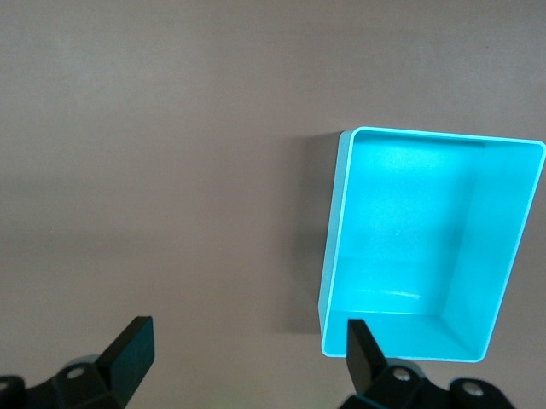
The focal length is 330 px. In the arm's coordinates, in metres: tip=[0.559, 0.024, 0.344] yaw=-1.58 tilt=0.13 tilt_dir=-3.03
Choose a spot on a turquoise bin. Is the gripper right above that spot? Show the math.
Turquoise bin: at (431, 206)
Going straight down, the gripper lands at: (261, 188)
Error right in the image ≈ 0.265 m
Error up in the image ≈ -0.032 m
Image right, in the arm's axes = (cos(yaw), sin(yaw)) = (cos(-1.58), sin(-1.58)) = (-0.009, -1.000)
Image up, in the arm's axes = (-sin(yaw), cos(yaw)) = (1.000, -0.009)
Move = error right × image right + error up × image up = 0.265 × (-0.009, -1.000) + (-0.032) × (1.000, -0.009) = (-0.034, -0.265) m
Target = tip + move = (0.559, 0.024) + (-0.034, -0.265) = (0.525, -0.241) m
Distance to move = √((-0.034)² + (-0.265)²) = 0.267 m
Lined up (within 0.02 m)? 0.267 ≥ 0.02, so no
